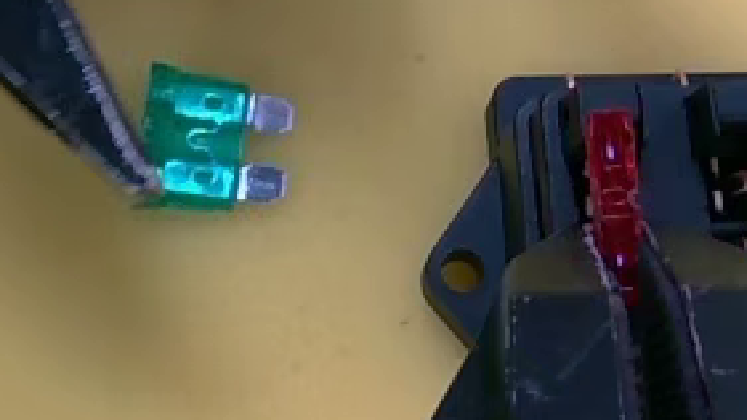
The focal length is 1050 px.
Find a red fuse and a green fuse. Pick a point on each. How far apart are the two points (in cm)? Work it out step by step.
Red fuse: pixel (612, 150), depth ≈ 11.3 cm
Green fuse: pixel (198, 118), depth ≈ 13.2 cm
Offset in the image plane ≈ 5.1 cm
Depth offset = 13.2 - 11.3 = 1.9 cm
Straight-line distance = √(offset in the image plane² + depth offset²) = √(5.1² + 1.9²) = 5.4 cm
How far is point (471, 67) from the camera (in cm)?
14.6
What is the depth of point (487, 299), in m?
0.130
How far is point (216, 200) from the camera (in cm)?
13.1
